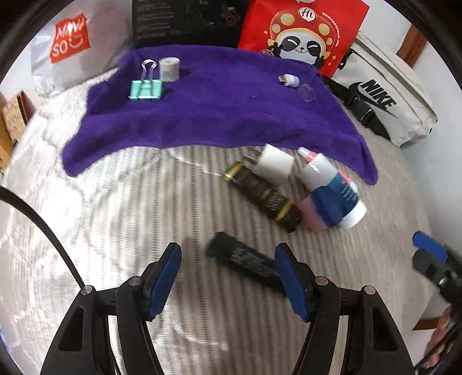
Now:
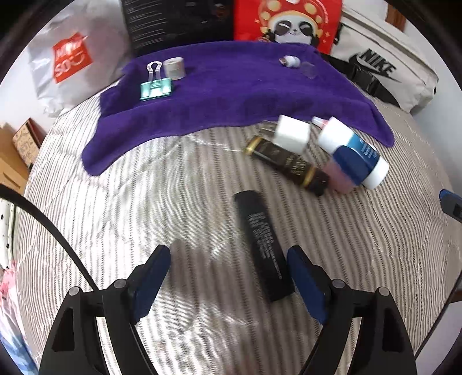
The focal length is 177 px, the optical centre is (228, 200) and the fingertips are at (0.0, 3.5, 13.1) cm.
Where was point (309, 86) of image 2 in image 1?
[304, 111]
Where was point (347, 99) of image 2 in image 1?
[340, 133]
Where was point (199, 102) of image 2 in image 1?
[186, 117]
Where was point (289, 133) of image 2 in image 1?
[271, 165]
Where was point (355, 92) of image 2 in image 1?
[349, 125]
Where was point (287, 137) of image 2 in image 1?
[269, 168]
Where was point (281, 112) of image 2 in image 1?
[268, 139]
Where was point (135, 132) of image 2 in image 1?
[117, 137]
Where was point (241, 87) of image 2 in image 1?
[234, 102]
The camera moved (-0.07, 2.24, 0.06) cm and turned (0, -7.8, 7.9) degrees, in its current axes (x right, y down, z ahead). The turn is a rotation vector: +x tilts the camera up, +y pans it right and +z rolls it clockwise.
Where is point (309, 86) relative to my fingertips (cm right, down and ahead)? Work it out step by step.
In image 1: (304, 111)
Lens distortion: too large to triangulate
Depth by eye ≈ 20.8 cm
Right of the camera ≈ 12.4 cm
Down from the camera ≈ -17.3 cm
From the fingertips = (right, down, depth) - fingertips = (12.4, -17.3, 20.8) - (0.0, 3.5, 13.1) = (12.4, -20.8, 7.7) cm
Between the fingers? no
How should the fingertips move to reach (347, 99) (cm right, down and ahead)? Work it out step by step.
In image 1: (340, 133)
Lens distortion: too large to triangulate
Depth by eye ≈ 14.6 cm
Right of the camera ≈ 13.9 cm
Down from the camera ≈ -11.7 cm
From the fingertips = (right, down, depth) - fingertips = (13.9, -11.7, 14.6) - (0.0, 3.5, 13.1) = (13.9, -15.2, 1.5) cm
Between the fingers? no
